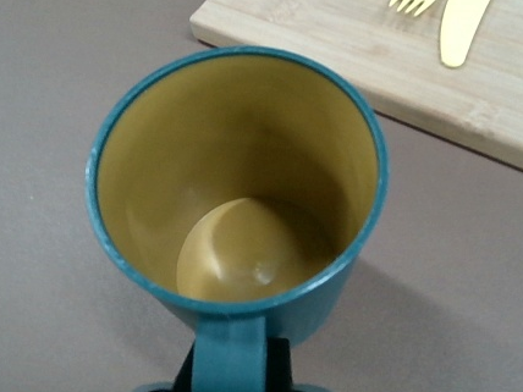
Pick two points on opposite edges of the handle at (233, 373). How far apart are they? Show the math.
Actual span ≈ 1.8 cm
Edges: (192, 373), (265, 373)
Span in pixels = 265 − 192 = 73 px
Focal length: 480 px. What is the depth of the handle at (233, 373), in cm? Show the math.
Distance from the camera = focal length × actual span ÷ span in pixels = 480 × 1.8 ÷ 73 = 11.8 cm
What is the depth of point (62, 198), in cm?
26.8
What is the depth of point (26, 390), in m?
0.219
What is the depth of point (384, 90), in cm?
25.5
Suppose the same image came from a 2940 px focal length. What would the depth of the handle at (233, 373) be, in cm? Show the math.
Distance from the camera = focal length × actual span ÷ span in pixels = 2940 × 1.8 ÷ 73 = 72.5 cm
